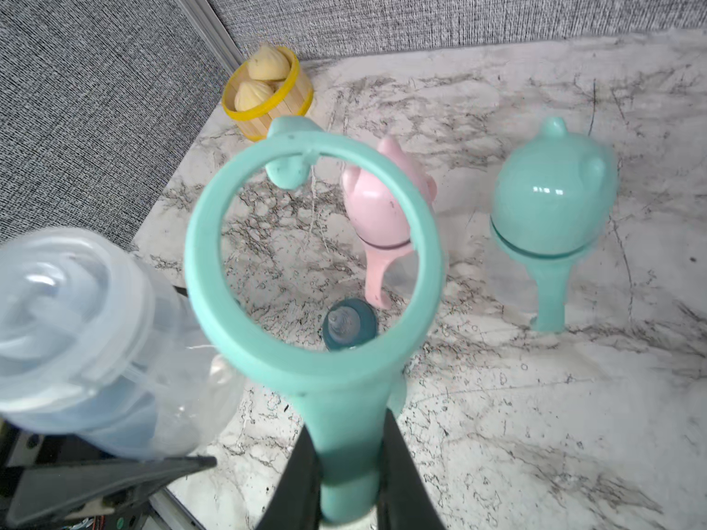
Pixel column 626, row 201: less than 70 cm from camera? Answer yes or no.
yes
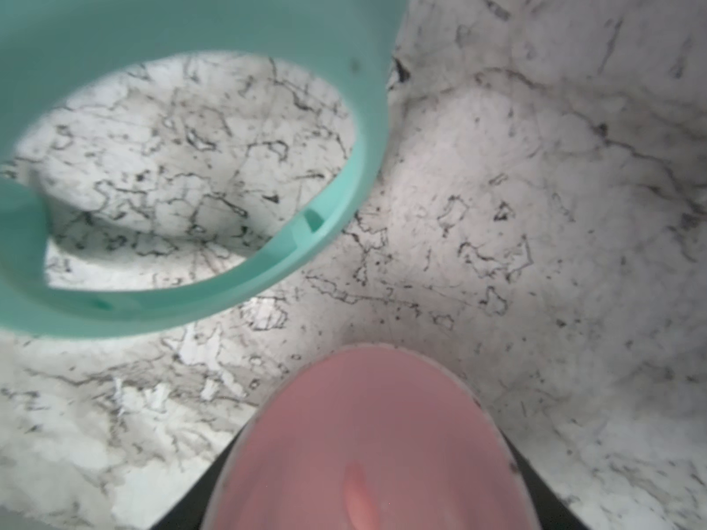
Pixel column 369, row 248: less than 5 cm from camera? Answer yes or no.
no
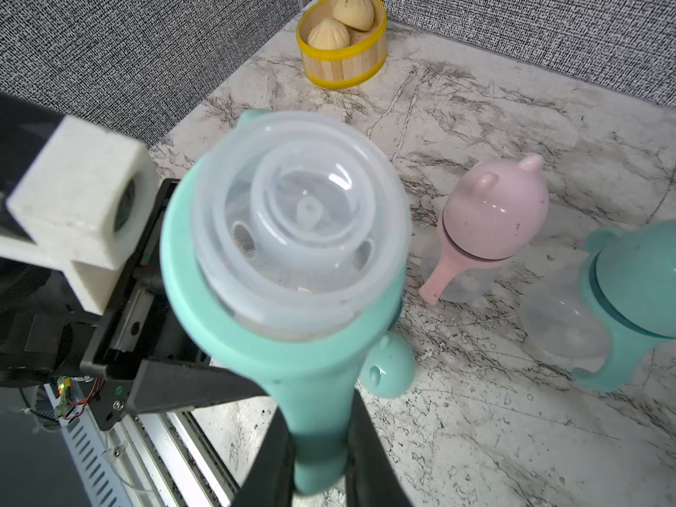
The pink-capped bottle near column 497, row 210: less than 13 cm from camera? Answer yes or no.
no
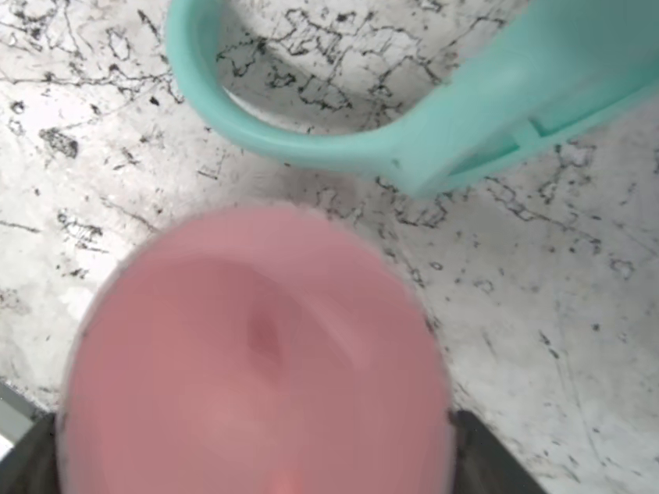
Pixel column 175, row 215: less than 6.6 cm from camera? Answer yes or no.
no
